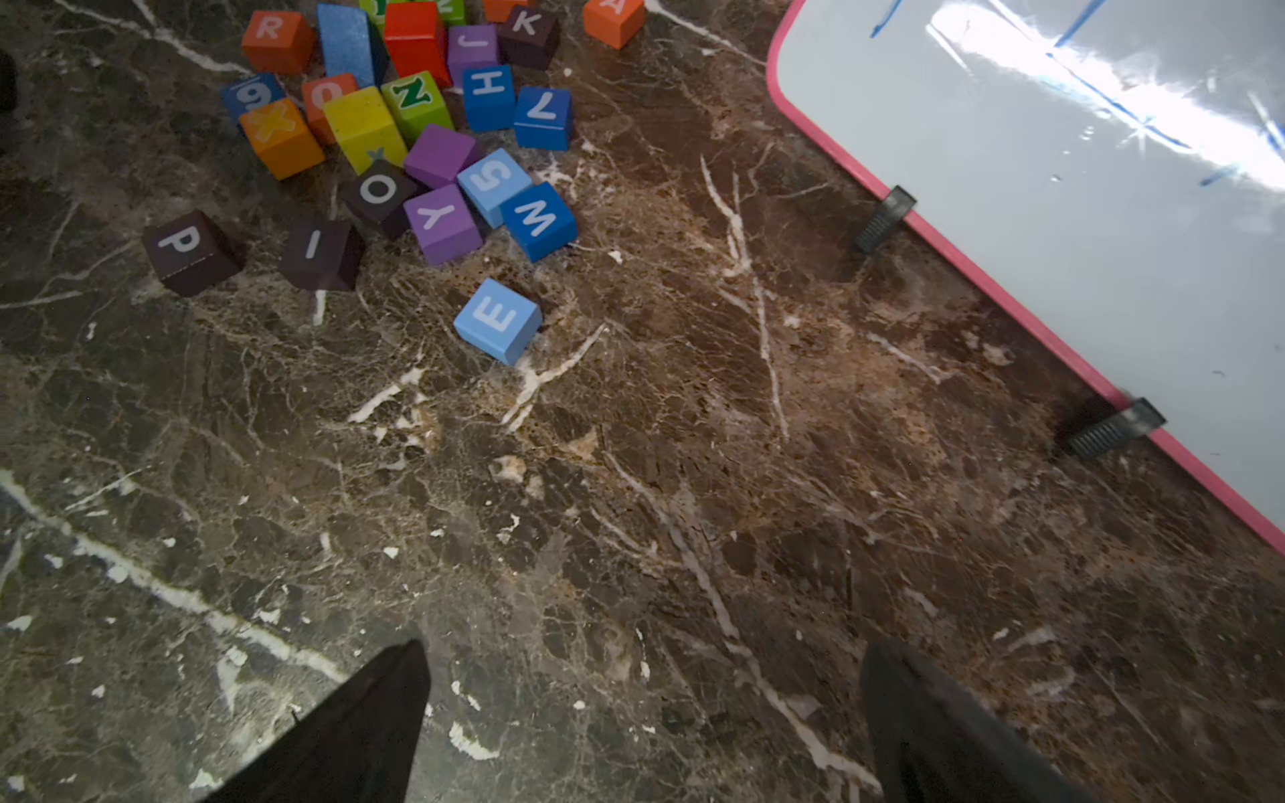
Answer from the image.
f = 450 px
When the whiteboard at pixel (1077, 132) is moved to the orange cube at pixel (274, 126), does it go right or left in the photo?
left

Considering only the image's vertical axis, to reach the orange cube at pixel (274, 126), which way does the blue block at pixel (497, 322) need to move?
up

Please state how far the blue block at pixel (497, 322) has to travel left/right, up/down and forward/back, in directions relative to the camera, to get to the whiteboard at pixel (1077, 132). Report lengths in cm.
25.6 to the right, 7.1 up, 2.5 back

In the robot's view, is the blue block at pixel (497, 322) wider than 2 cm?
Yep

